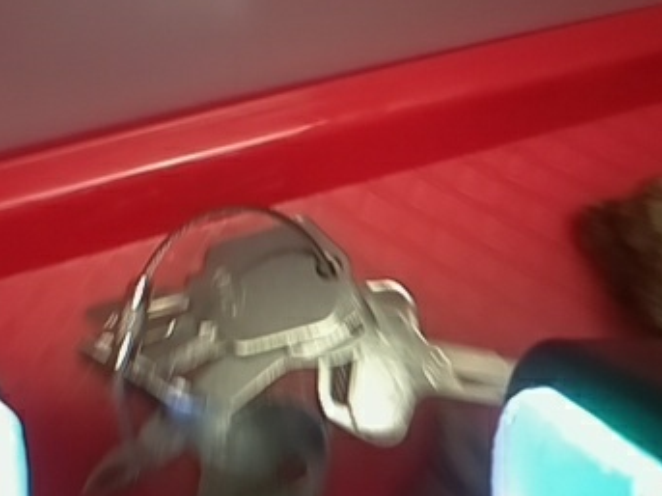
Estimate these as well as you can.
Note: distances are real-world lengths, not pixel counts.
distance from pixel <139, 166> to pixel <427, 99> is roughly 6.3cm
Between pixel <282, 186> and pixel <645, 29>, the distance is 9.5cm.
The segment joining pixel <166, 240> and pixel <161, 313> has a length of 1.5cm.
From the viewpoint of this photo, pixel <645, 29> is 15.4cm away.
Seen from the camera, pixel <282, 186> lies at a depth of 13.7cm.
